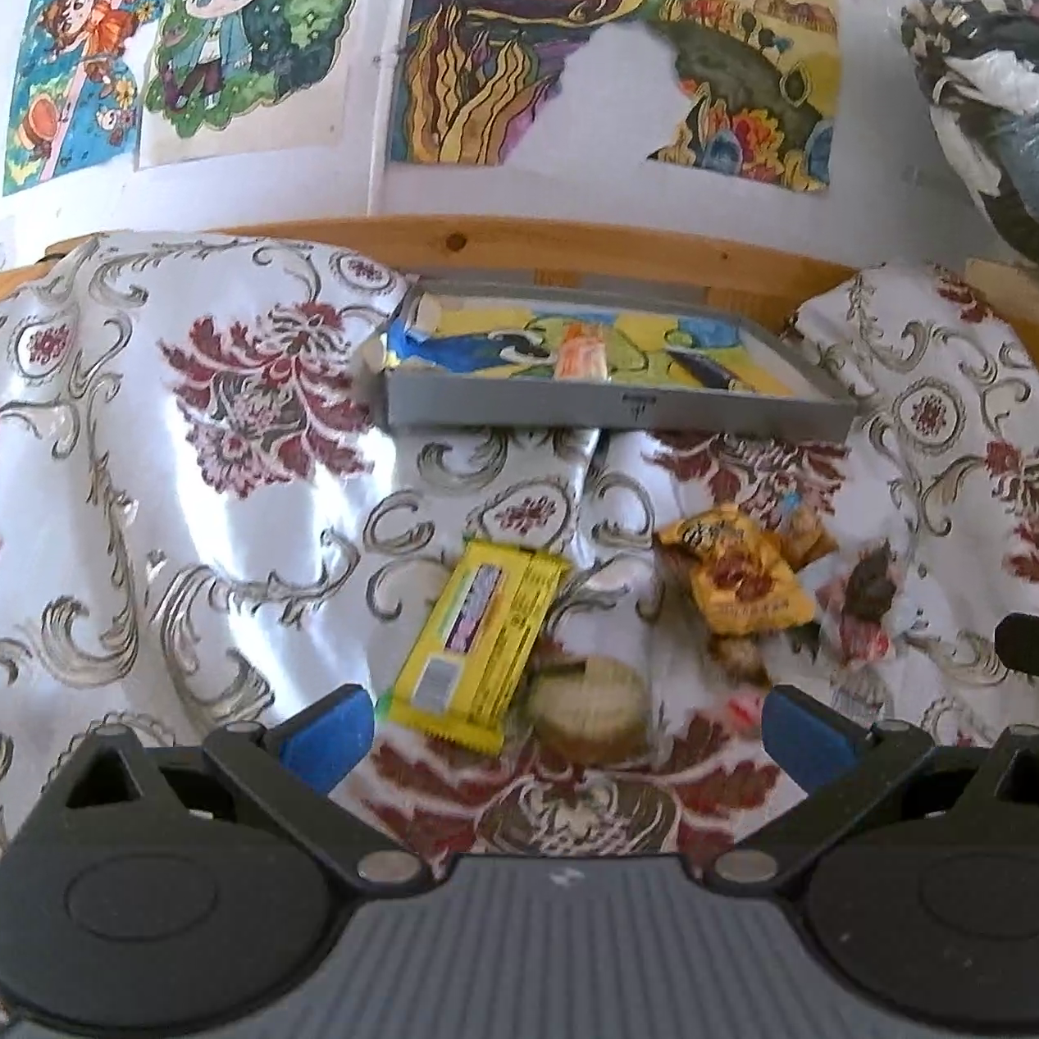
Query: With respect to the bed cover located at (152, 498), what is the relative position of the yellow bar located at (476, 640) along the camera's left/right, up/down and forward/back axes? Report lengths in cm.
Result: Right 15.7 cm; down 6.6 cm; forward 3.1 cm
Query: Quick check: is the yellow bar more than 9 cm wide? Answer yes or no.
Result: No
